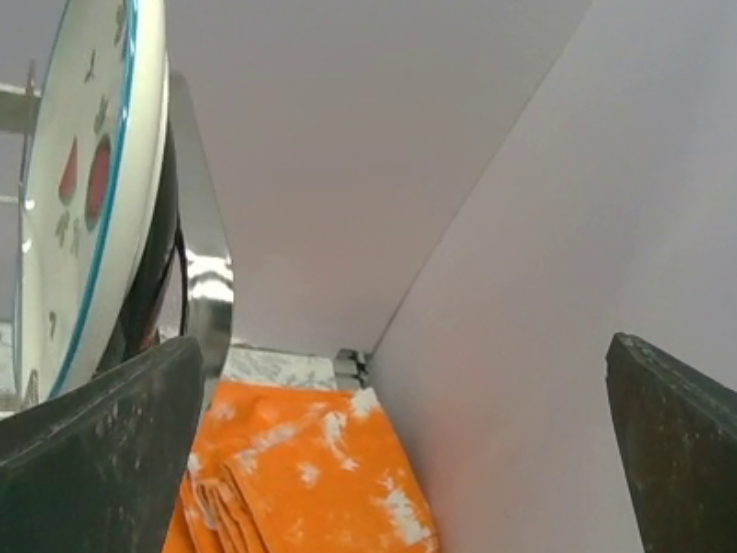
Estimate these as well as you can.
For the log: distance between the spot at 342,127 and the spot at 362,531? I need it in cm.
36.4 centimeters
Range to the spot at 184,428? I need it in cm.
13.9 centimeters
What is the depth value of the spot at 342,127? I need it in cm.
66.7 centimeters
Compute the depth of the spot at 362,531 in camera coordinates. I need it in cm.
64.4 centimeters
